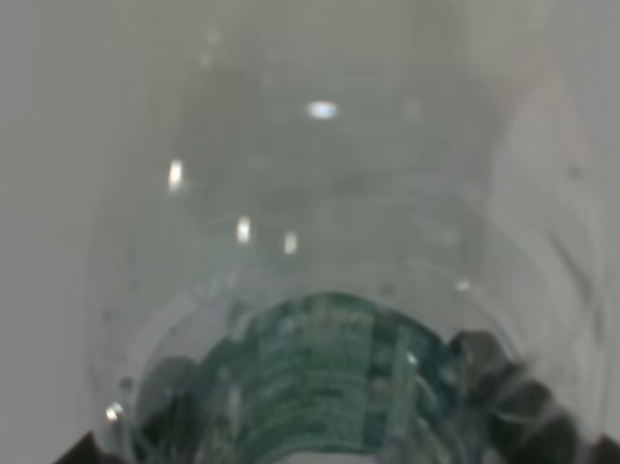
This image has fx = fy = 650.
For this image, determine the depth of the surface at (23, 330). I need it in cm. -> 30.9 centimeters
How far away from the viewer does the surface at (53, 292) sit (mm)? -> 309 millimeters
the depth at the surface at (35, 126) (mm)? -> 299 millimeters
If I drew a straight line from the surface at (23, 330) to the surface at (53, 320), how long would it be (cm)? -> 1.4 centimeters
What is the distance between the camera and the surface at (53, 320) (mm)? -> 310 millimeters
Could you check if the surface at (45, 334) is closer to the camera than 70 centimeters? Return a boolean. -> true
